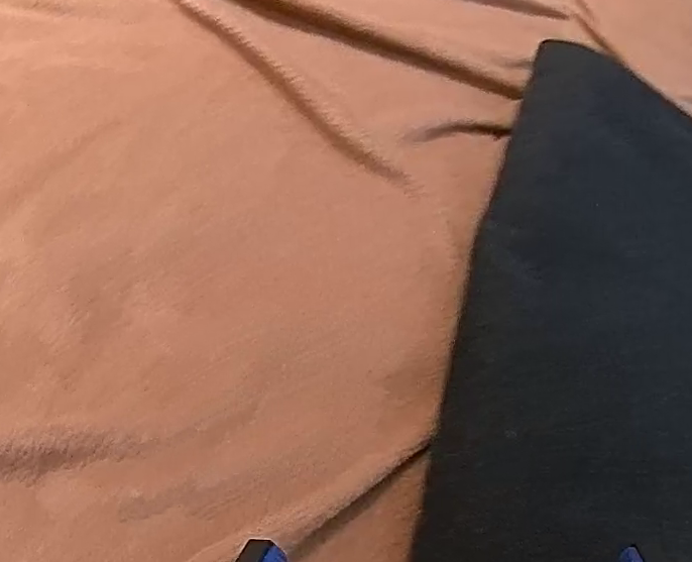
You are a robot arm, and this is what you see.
**What's the front-to-back distance from the surface at (218, 384) to the surface at (147, 126), relative to the camera in inches?**
Approx. 2.0 inches.

**What's the front-to-back distance from the surface at (119, 238) to the surface at (448, 73), relative to the camera in inches?**
Approx. 4.3 inches.

**Are the camera and the surface at (427, 394) separated by more than 3 inches? Return a boolean.**
True

